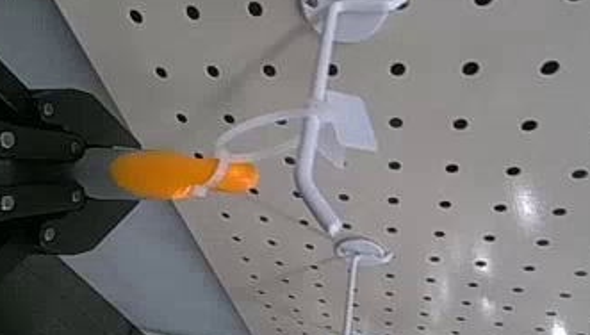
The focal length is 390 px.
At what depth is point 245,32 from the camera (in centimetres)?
16.8

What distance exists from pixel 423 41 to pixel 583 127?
0.080 meters

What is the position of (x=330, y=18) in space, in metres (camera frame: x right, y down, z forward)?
(0.012, -0.052, 0.135)

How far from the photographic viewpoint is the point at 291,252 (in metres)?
0.290

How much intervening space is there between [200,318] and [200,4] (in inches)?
18.42

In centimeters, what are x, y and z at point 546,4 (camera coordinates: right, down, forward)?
(8.7, -5.7, 13.4)

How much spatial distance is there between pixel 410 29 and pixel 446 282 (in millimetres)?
195

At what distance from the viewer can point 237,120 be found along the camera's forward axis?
20.6 cm

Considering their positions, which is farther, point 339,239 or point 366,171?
point 339,239

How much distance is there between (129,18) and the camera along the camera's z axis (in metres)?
0.176

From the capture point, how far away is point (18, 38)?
0.768 ft

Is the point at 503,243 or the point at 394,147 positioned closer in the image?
the point at 394,147

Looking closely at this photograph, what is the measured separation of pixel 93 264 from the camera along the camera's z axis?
47.8 centimetres

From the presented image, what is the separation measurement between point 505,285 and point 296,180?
23.7 centimetres

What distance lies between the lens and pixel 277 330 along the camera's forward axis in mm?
417

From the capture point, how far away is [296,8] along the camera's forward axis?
0.508 feet

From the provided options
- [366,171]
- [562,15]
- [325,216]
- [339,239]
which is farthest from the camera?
[339,239]

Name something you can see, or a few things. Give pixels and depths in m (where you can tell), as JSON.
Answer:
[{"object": "orange handle", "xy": [170, 175]}, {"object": "white hook", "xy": [311, 136], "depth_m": 0.100}]
